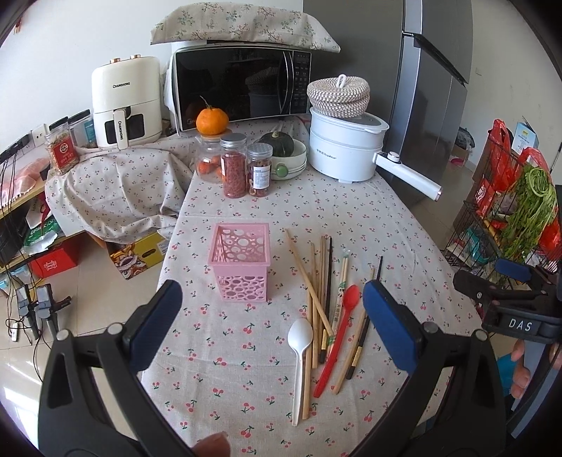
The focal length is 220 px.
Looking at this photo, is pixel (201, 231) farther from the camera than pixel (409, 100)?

no

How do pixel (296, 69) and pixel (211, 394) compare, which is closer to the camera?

pixel (211, 394)

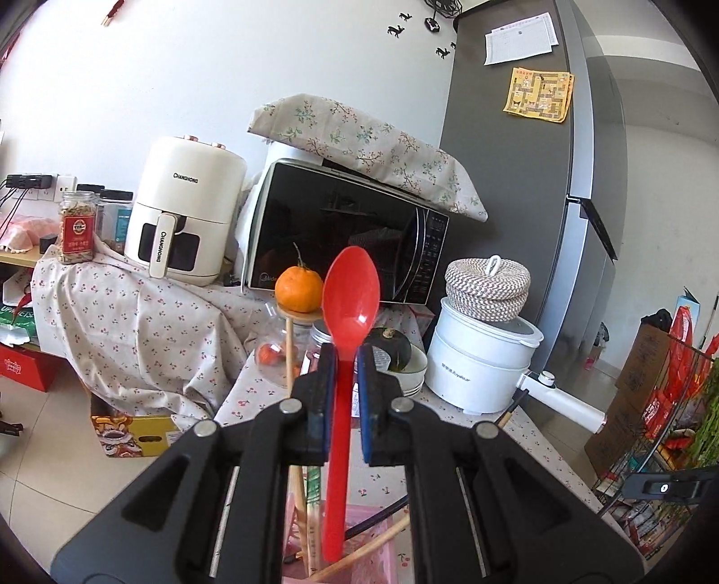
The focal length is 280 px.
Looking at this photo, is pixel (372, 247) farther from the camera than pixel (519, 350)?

yes

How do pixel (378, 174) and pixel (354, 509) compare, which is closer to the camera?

pixel (354, 509)

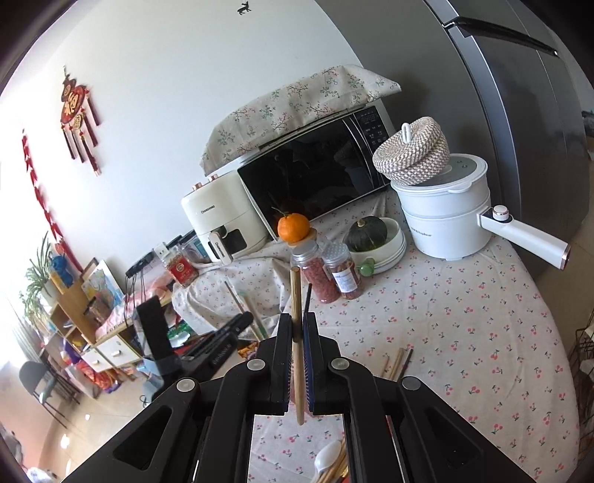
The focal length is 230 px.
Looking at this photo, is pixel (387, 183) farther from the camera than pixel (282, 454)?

yes

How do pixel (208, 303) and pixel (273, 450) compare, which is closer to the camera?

pixel (273, 450)

